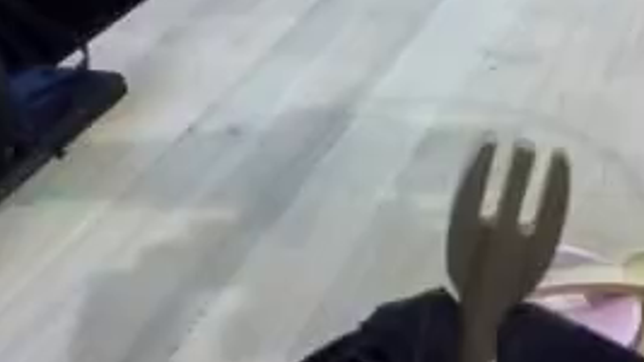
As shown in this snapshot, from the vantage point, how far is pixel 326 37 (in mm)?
611

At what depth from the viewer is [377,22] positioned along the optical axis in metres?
0.619

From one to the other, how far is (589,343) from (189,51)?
0.499m

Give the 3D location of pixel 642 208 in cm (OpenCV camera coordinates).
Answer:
(15.3, 1.2, 40.5)

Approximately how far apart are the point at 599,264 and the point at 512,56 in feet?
0.739

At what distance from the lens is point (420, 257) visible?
40.1 cm

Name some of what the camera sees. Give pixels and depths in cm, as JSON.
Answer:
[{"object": "wooden fork", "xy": [495, 249], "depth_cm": 18.2}]

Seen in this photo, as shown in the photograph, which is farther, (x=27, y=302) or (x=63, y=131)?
(x=63, y=131)

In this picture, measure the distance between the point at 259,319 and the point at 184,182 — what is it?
12.5cm

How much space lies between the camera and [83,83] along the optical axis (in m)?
0.576

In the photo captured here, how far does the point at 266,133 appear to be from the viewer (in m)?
0.515

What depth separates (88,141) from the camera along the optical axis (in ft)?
1.758

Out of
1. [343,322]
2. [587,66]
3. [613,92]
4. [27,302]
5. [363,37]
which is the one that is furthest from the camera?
[363,37]

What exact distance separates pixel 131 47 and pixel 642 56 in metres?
0.342

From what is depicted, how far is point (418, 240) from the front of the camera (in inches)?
16.21

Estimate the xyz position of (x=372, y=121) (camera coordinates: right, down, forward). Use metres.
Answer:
(0.030, -0.033, 0.509)

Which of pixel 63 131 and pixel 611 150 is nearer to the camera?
pixel 611 150

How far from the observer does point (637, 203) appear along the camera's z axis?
16.09 inches
